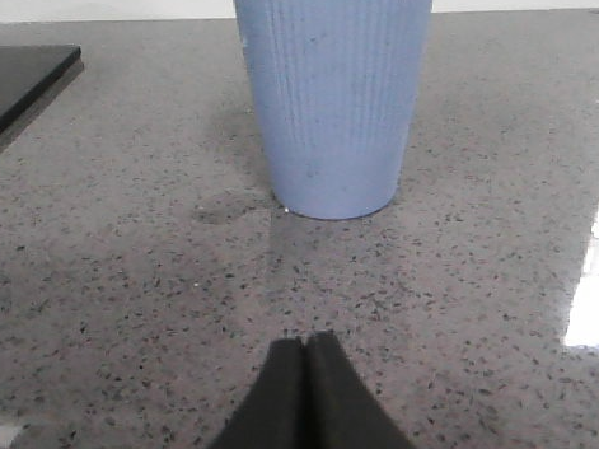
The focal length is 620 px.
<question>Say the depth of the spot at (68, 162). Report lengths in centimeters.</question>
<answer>31.5 cm</answer>
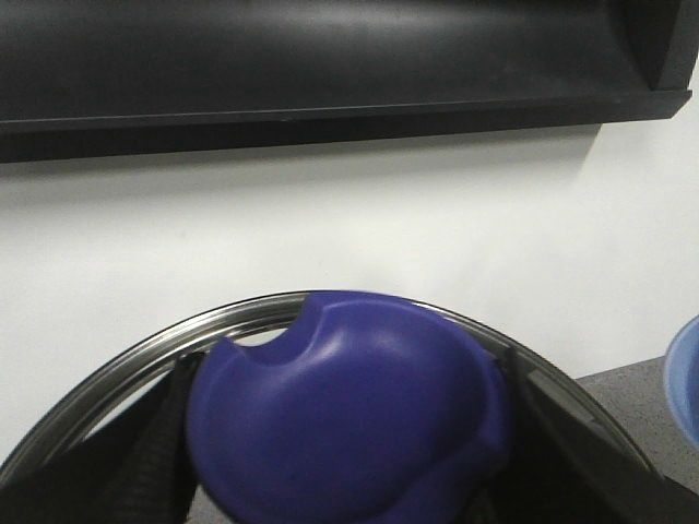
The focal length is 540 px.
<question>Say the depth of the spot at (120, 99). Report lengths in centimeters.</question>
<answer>28.8 cm</answer>
